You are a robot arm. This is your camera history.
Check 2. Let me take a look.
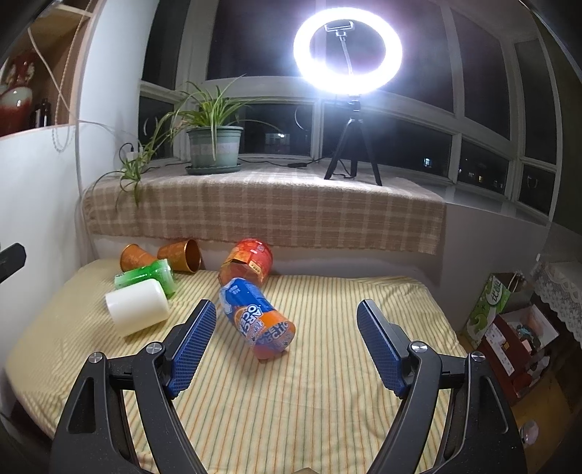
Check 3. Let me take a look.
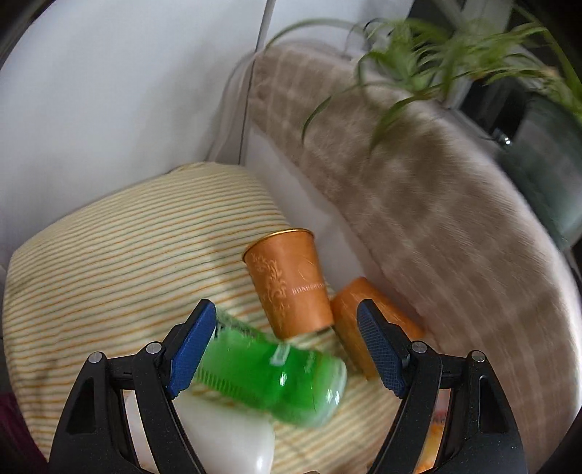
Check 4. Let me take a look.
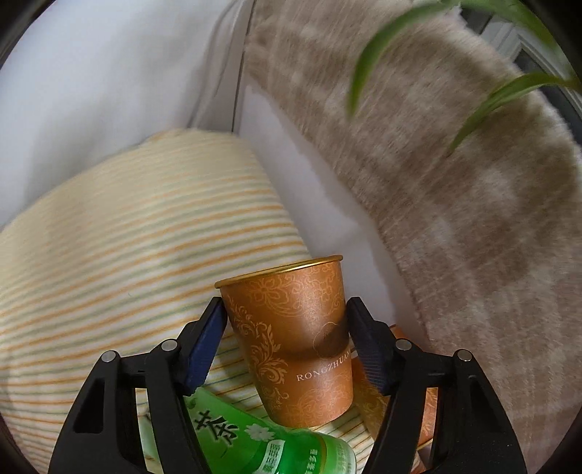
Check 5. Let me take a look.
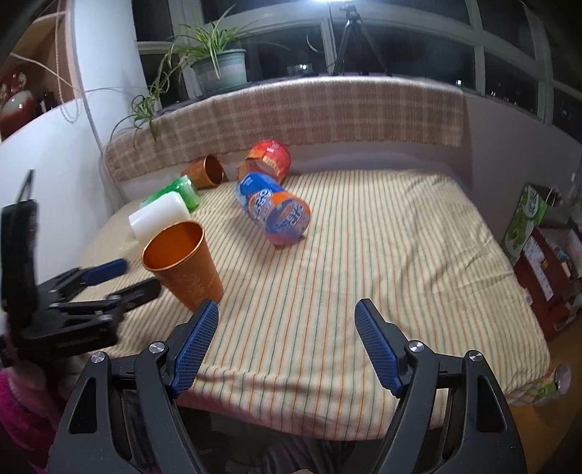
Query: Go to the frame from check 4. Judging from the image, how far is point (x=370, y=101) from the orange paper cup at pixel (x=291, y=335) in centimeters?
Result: 13.1
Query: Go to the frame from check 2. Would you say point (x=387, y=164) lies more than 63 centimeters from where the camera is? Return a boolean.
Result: true
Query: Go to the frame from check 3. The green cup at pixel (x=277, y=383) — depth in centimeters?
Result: 11.6
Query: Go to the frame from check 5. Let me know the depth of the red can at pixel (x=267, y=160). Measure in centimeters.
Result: 35.0
